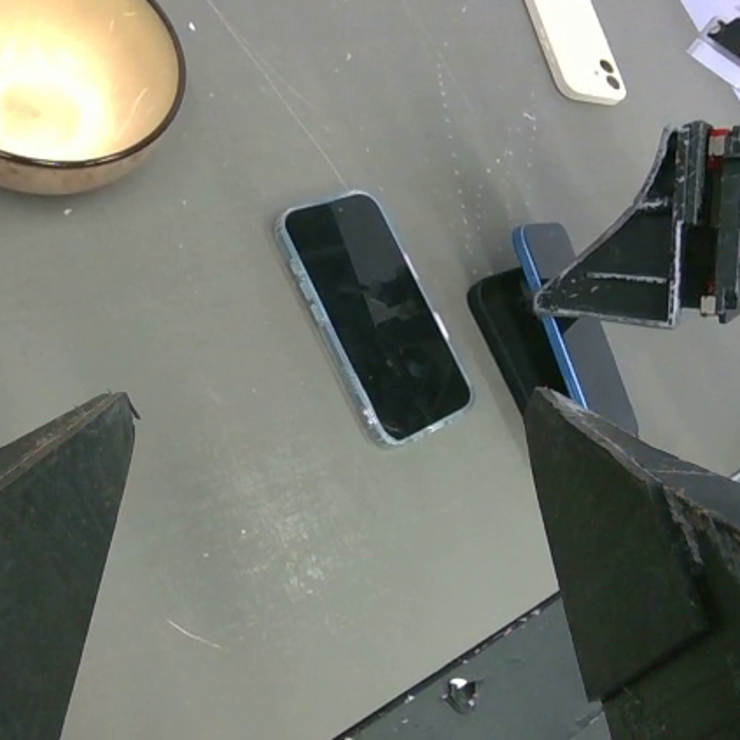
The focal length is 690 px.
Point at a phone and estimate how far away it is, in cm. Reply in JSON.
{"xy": [385, 336], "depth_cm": 39.5}
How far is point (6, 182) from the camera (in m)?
0.303
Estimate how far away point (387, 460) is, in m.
0.378
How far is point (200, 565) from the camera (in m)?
0.316
